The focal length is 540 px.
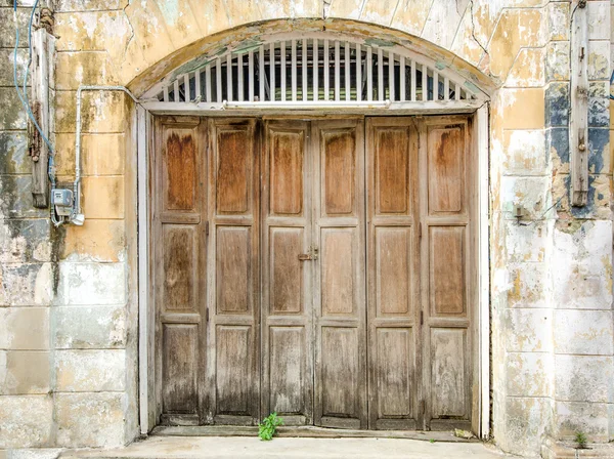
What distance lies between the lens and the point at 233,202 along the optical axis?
4.52 metres

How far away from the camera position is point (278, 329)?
14.9 feet

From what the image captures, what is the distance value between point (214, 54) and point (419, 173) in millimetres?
1890

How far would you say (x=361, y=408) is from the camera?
176 inches

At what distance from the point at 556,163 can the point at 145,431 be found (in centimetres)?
375

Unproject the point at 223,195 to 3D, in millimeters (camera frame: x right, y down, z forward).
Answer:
(-694, -285, 4531)

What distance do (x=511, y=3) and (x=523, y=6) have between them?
0.09 metres

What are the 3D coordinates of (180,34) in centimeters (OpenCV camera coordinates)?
(-93, -144, 403)

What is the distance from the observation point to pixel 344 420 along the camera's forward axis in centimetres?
449

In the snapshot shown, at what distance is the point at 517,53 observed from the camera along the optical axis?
13.1ft

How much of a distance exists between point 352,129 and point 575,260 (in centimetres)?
197

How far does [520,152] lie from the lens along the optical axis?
4.01 meters

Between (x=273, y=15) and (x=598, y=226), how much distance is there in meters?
2.78

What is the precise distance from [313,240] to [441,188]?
1.13m

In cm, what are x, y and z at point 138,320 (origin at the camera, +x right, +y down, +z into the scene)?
(-133, 72, 431)

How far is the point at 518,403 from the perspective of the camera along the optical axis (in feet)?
13.0

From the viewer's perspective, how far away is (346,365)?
450cm

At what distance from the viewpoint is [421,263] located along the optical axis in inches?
175
